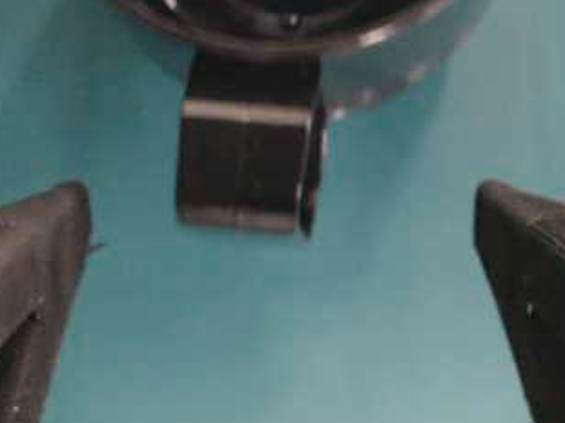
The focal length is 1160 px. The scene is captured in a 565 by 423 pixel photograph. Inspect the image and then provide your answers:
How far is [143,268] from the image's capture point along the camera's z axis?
0.204 m

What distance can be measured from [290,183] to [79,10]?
0.080 metres

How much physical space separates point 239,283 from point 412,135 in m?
0.040

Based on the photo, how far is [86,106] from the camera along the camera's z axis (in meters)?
0.208

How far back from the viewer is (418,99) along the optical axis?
0.203m

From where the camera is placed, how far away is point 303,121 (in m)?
0.146

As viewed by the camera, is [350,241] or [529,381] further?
[350,241]

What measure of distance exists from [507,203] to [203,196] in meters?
0.040

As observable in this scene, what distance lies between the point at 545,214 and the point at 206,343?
77 millimetres

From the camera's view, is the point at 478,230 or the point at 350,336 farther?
the point at 350,336

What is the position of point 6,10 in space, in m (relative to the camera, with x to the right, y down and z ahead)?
(-0.050, -0.037, 0.211)

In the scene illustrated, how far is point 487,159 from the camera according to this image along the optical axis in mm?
201

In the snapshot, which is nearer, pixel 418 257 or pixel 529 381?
pixel 529 381

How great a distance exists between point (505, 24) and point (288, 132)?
0.072 metres

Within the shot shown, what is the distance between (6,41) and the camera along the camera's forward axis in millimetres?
210

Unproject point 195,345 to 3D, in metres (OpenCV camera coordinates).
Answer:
(-0.015, 0.023, 0.201)

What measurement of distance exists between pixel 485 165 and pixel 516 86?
0.015m

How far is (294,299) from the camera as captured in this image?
7.91 inches

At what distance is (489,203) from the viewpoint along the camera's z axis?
0.160 meters

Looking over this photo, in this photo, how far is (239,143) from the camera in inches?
5.80

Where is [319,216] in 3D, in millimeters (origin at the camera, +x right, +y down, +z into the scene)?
(7, 1, 202)
